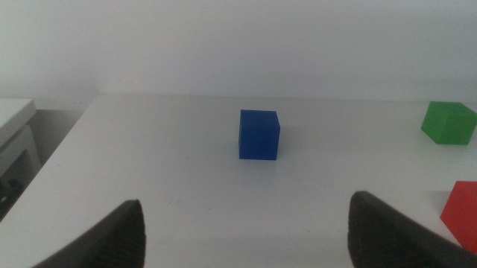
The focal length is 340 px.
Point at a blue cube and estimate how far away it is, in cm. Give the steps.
Location: (259, 134)
Endpoints: (258, 160), (260, 110)
Apparent size = sqrt((260 - 258)**2 + (160 - 110)**2) = 50 px
Real size ~ 7.1 cm
Distance = focal length * real size / apparent size = 340 * 7.1 / 50 = 48.3 cm
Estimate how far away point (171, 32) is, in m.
0.591
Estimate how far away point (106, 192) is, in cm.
39.3
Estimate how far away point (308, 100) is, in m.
0.660
